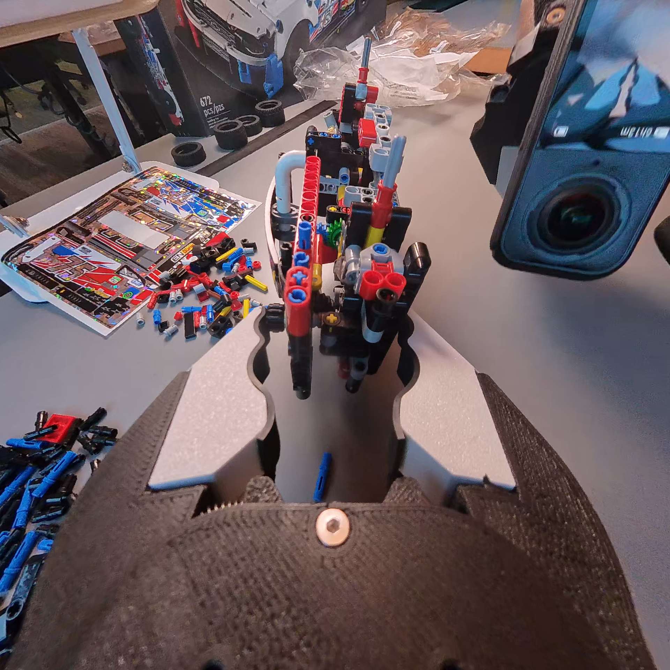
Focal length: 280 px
From this vantage point, how far off is the spot at [326, 229]? Reply in plain English.
Close to 16.3 cm.
From this vantage point, how far off is the spot at [90, 101]? Reply in plain English.
Close to 243.3 cm.
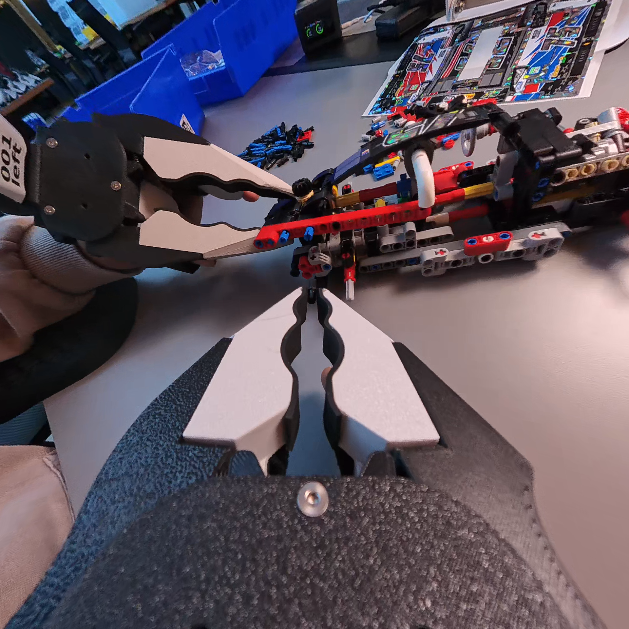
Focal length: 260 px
From this vantage point, how far off is the spot at [166, 94]? Reply in plain English.
Close to 37.3 cm.
From this vantage point, how far off is the spot at [627, 251]? Reply in plain English.
Close to 14.6 cm.
